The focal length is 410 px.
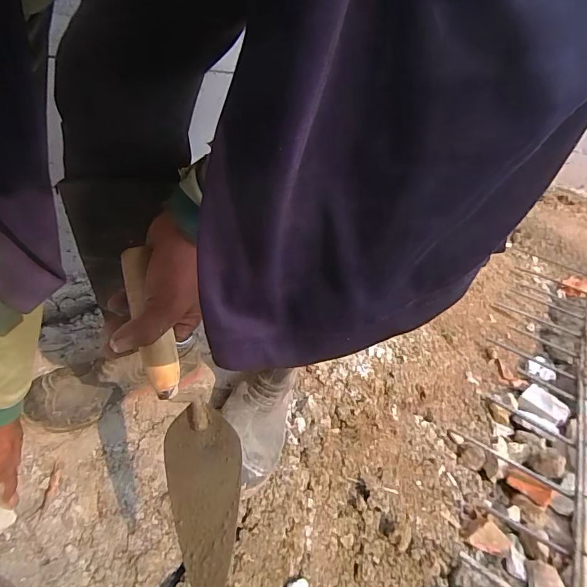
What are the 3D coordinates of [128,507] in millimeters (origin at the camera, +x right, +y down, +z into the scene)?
(-214, 271, 530)

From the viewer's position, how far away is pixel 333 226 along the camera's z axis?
17.7 cm

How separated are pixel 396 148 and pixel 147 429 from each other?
23.45 inches

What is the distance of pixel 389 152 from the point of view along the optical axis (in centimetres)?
15.8

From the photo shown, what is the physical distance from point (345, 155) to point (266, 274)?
0.06m

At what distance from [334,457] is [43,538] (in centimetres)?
46.2

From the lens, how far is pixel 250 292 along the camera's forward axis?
0.19 meters

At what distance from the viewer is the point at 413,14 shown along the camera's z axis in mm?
136

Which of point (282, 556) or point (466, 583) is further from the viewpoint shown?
point (466, 583)

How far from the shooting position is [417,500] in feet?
2.80

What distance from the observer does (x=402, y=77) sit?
14.7cm

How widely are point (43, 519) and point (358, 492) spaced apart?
505 mm

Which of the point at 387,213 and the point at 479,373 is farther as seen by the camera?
the point at 479,373

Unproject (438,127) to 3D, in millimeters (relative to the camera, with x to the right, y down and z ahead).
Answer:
(51, -60, 146)

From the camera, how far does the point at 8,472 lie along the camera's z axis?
1.549 feet

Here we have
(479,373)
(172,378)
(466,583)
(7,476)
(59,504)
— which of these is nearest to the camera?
(172,378)

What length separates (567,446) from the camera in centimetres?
107.5

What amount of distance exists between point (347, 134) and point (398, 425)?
0.83 m

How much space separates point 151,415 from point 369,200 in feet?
1.90

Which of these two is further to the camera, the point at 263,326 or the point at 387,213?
the point at 263,326

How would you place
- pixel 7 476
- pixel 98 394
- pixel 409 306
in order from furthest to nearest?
1. pixel 98 394
2. pixel 7 476
3. pixel 409 306

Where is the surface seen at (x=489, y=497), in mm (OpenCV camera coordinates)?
(405, 423, 946)

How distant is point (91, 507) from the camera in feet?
1.74
